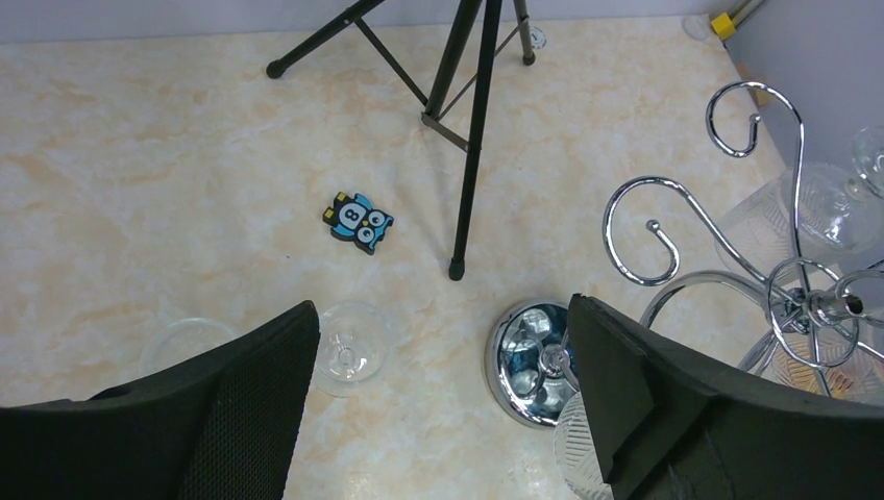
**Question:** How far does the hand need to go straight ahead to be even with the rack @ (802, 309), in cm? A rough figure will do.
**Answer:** 4 cm

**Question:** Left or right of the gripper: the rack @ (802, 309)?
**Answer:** Right

